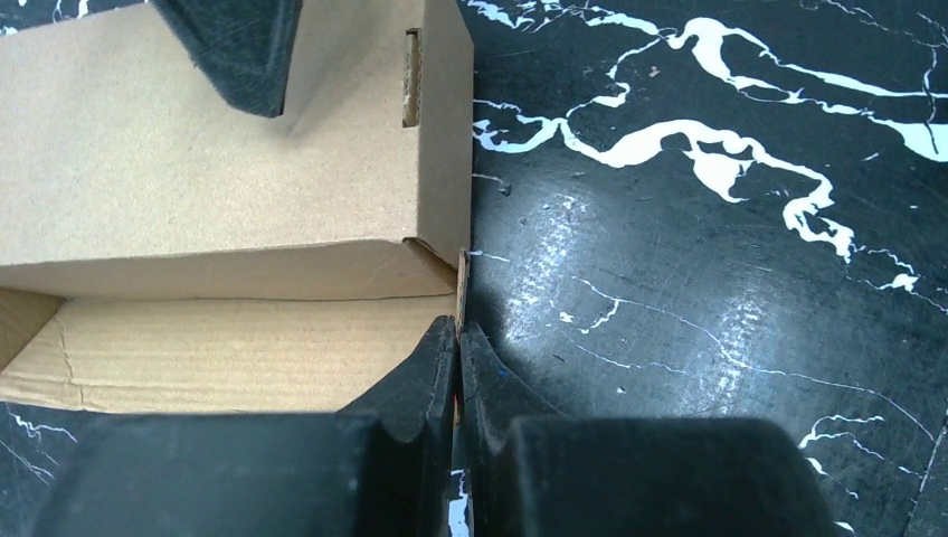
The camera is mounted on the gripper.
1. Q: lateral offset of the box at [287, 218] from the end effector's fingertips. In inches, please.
left: 1.8 in
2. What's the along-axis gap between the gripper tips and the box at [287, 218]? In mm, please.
roughly 12 mm
